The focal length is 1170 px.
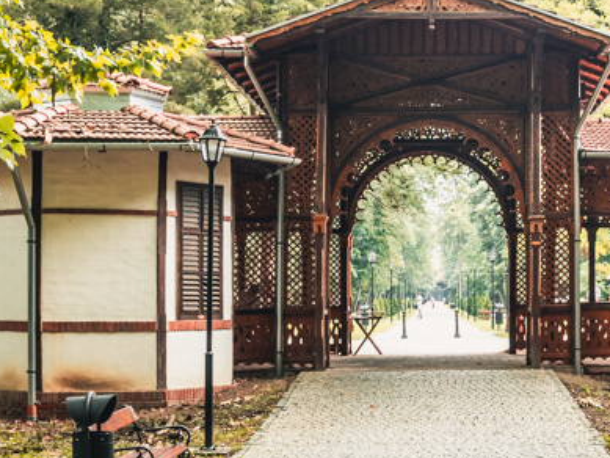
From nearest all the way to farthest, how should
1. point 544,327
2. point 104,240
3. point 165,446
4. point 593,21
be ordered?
point 165,446 < point 104,240 < point 544,327 < point 593,21

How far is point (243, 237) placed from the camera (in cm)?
1873

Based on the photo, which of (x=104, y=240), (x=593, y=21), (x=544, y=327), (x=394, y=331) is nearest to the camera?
(x=104, y=240)

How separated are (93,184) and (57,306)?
1.63 metres

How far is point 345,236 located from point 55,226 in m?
7.10

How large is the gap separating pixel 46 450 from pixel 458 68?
8.89 m

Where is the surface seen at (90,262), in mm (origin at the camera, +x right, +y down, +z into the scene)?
(-2734, 411, 15514)

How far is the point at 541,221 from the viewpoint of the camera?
17792mm

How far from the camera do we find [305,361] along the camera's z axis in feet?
60.6

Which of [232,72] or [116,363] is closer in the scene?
[116,363]

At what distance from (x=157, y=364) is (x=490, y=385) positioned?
14.7 ft

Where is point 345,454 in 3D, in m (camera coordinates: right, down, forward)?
(0.42, 2.19, 11.61)

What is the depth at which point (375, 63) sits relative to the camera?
18360 mm

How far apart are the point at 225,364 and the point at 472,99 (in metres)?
5.56

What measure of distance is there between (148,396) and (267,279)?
3738 millimetres

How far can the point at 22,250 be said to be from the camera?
1554cm

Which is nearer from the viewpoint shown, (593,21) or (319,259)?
(319,259)

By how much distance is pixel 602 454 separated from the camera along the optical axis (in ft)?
36.7

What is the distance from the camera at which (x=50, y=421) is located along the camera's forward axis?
15141 mm

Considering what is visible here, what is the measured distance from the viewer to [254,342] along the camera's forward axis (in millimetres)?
18466

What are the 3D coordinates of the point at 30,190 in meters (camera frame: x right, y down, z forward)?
(-3.46, -0.51, 15.35)

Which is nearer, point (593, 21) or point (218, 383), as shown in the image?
point (218, 383)

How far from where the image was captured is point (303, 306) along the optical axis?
18.4 m
